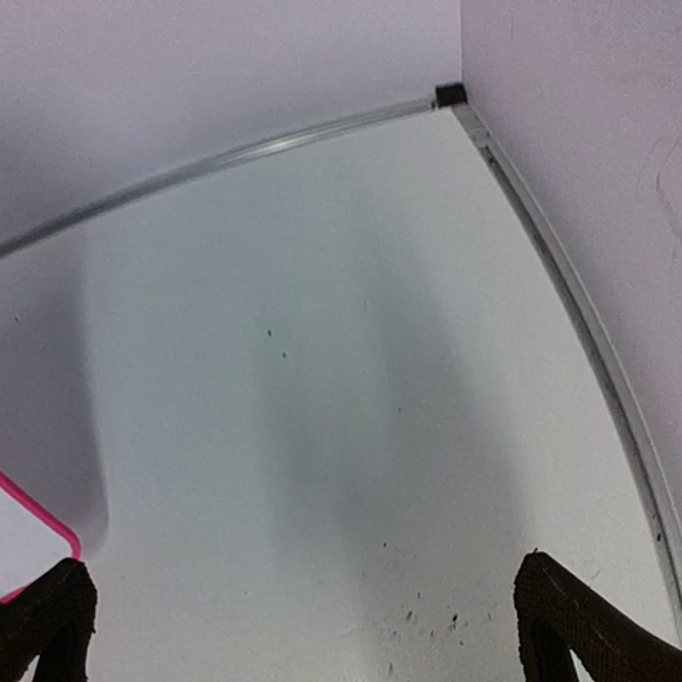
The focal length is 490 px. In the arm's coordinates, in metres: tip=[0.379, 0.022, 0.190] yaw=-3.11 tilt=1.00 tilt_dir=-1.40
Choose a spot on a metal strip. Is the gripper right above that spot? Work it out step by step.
Metal strip: at (586, 318)
Going straight down, the gripper lands at: (382, 591)
Error right in the image ~ 0.162 m
Error up in the image ~ 0.167 m
Image right, in the arm's axes = (cos(yaw), sin(yaw)) = (cos(-3.11), sin(-3.11)) = (-1.000, -0.032)
Image up, in the arm's axes = (-sin(yaw), cos(yaw)) = (0.032, -1.000)
Move = error right * image right + error up * image up = 0.162 * (-1.000, -0.032) + 0.167 * (0.032, -1.000) = (-0.157, -0.172) m
Goal = tip + move = (0.379, 0.022) + (-0.157, -0.172) = (0.222, -0.150) m
Distance to move = sqrt((-0.157)**2 + (-0.172)**2) = 0.233 m
Lined up (within 0.02 m)? 0.233 >= 0.02, so no
